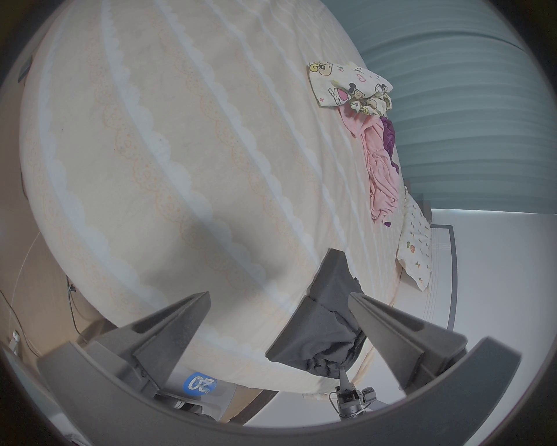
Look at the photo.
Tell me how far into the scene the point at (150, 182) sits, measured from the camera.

87 millimetres

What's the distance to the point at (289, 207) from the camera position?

180 millimetres

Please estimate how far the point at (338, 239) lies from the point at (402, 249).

757 millimetres

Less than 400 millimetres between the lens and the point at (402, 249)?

nope

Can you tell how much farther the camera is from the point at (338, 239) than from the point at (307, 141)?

62 millimetres

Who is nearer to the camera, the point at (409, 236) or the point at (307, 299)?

the point at (307, 299)

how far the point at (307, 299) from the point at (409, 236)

948 millimetres

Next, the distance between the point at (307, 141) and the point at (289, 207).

101 millimetres

